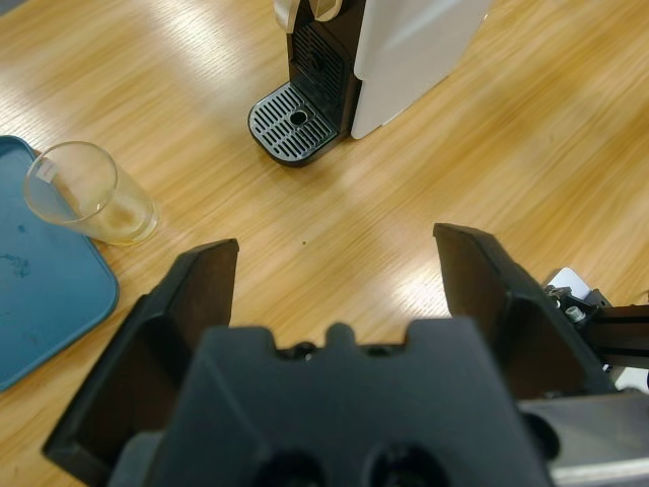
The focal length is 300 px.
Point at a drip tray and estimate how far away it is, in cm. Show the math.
Location: (285, 122)
Opposite edges: (263, 99), (313, 153)
Apparent size = sqrt((313 - 263)^2 + (153 - 99)^2) = 74 px
Physical size: about 8.3 cm
Distance = focal length * physical size / apparent size = 300 * 8.3 / 74 = 33.6 cm
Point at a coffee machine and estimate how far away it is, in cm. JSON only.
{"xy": [363, 56], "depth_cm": 23.3}
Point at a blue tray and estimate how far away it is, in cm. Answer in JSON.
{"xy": [57, 283], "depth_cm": 29.8}
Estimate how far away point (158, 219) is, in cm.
32.1
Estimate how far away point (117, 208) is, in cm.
25.3
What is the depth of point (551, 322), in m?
0.07
